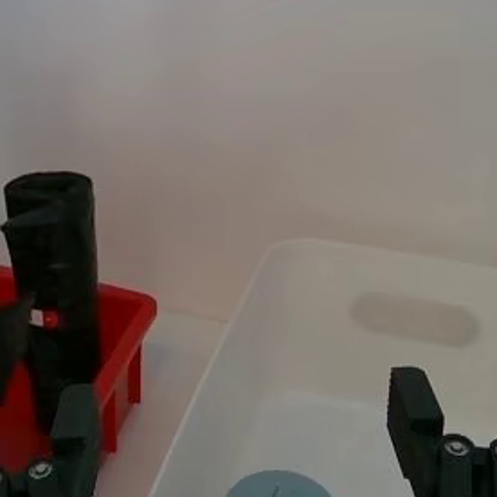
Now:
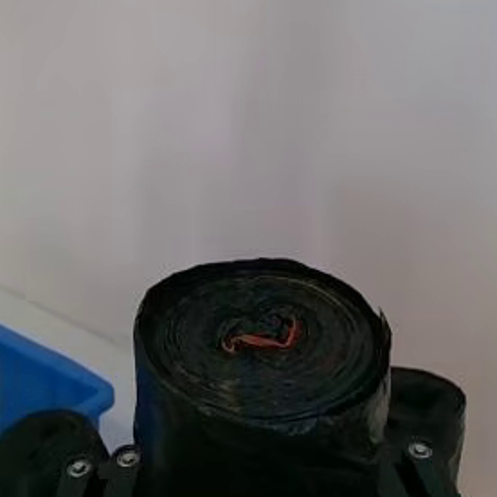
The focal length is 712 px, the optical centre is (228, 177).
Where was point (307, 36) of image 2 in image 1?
out of view
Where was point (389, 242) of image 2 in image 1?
[54, 102]
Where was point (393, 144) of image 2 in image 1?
[45, 22]
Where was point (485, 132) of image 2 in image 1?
[110, 5]
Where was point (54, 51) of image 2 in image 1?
out of view
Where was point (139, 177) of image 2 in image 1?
out of view
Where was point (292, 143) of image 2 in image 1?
out of view
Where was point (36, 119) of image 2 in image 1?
out of view
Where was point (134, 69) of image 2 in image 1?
out of view
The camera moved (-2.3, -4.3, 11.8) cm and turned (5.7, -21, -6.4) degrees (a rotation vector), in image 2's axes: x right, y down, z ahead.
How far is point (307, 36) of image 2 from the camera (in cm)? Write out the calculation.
Same point in image 1: out of view, so can't triangulate
Estimated depth ≈ 41.9 cm
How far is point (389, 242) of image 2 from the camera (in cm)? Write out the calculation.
Same point in image 1: (54, 102)
Lens distortion: small
Corrected for the turn = (54, 102) rotated by (-5.7, 21, 6.4) degrees = (324, 171)
Parallax in y = 171 - 242 = -71 px
Pixels from centre = 171 - 177 = -6 px
Depth = (focal length × move down - pixels from centre × move ahead) / parallax = (712 × (-4.3) - (-6) × 11.8) / (-71) = (-3061.6 - (-70.8)) / (-71) = -2990.8 / (-71) = 42.1 cm
